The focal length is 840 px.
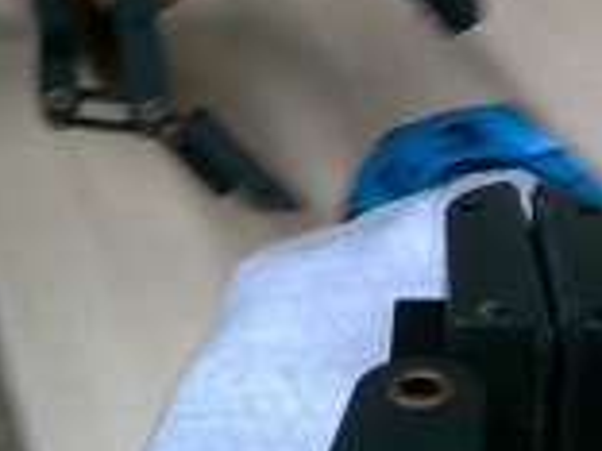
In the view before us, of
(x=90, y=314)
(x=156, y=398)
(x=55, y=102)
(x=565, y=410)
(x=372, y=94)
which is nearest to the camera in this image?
(x=565, y=410)

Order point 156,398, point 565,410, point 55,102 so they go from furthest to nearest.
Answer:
point 156,398
point 55,102
point 565,410

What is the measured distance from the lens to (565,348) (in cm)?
7.1

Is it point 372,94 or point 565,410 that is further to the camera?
point 372,94

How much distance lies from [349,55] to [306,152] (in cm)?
5.2

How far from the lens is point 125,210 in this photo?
312mm

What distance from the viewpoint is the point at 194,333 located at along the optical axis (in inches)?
10.89

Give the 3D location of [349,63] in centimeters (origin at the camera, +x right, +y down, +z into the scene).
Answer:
(2.0, -6.5, 33.5)

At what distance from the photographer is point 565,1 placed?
1.093 feet

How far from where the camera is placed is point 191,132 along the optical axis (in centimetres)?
23.6

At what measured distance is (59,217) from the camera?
0.315m

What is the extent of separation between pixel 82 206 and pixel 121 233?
0.021 m

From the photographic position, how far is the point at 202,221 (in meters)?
0.302

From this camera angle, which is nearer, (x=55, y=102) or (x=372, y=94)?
(x=55, y=102)

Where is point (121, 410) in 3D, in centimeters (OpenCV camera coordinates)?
(-5.2, 5.5, 26.6)

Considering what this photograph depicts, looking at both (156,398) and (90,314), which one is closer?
(156,398)

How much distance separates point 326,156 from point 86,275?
9.1 cm

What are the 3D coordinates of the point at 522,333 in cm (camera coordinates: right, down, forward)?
(1.9, 0.9, 7.0)

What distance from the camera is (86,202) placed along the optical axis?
318 millimetres

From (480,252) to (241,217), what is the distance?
0.219 m

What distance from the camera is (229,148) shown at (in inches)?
9.46

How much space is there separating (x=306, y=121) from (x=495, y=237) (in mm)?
239

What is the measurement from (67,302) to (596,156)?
18.6cm
